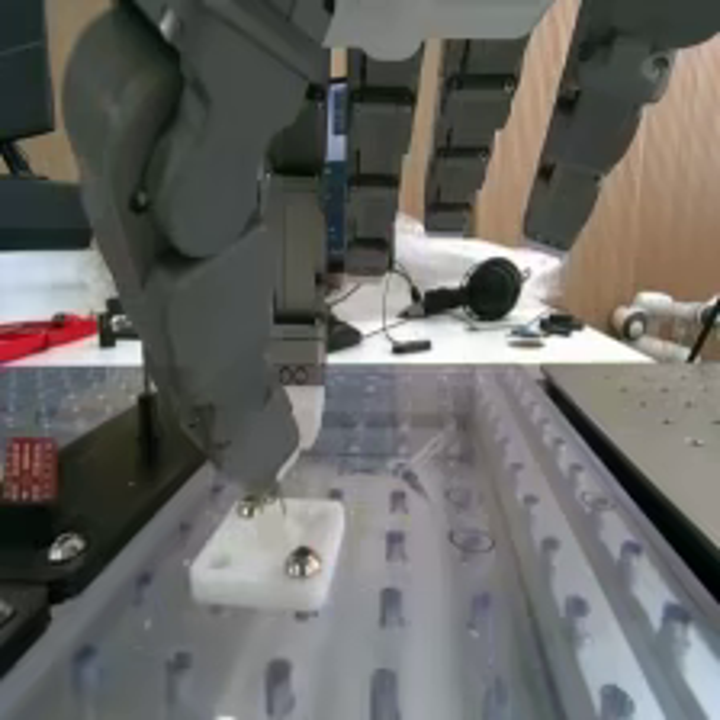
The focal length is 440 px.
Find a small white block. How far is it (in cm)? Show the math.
Pixel: (242, 564)
Endpoints: (200, 554), (339, 554)
Apparent span = 339 − 200 = 139 px
Real span ≈ 4.1 cm
Depth = focal length × real span ÷ apparent span = 440 × 4.1 ÷ 139 = 13.0 cm
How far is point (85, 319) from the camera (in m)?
0.942
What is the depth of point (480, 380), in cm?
30.9
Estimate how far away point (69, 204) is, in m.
1.236
